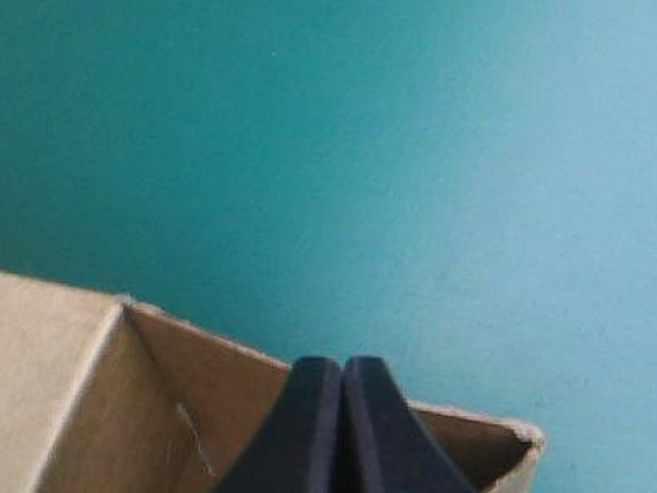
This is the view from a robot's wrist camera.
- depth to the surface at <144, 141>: 40.2 cm
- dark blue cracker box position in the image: not in frame
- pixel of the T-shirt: T-shirt not found
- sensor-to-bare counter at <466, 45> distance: 38.1 cm
